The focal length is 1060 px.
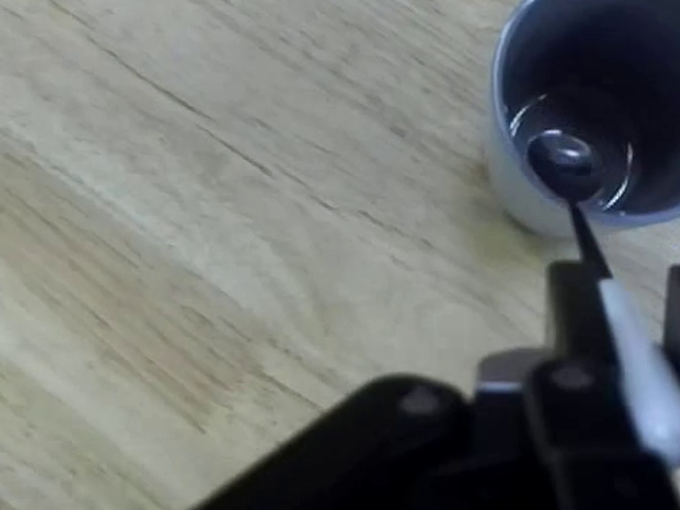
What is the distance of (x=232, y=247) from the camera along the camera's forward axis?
447 mm

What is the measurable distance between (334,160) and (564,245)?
0.337 ft

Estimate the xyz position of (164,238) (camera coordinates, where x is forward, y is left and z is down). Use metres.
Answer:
(0.449, 0.072, -0.007)

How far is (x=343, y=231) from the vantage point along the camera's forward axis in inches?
17.49

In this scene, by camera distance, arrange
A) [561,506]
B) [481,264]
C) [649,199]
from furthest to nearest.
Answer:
1. [481,264]
2. [649,199]
3. [561,506]

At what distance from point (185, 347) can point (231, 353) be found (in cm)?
1.9

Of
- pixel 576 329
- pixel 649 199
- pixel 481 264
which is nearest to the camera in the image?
pixel 576 329

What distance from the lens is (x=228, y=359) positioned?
0.44 m

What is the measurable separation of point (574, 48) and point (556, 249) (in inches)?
3.51

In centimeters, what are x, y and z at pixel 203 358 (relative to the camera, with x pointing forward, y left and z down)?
(44.5, 5.5, 4.2)

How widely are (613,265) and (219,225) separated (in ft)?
0.54

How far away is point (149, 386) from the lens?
1.463 ft

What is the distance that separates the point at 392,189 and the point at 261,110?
65mm

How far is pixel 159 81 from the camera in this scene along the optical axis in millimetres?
454

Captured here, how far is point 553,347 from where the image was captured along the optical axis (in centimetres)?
14.7

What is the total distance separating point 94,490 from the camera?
44.5 centimetres

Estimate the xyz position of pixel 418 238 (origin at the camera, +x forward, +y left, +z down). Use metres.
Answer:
(0.442, -0.033, -0.007)

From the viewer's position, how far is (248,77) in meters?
0.45

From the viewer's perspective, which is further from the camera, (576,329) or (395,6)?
(395,6)

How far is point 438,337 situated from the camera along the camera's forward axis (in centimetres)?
43.9

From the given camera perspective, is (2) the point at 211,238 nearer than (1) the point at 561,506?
No

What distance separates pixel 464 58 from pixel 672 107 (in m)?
0.10

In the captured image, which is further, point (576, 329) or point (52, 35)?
point (52, 35)
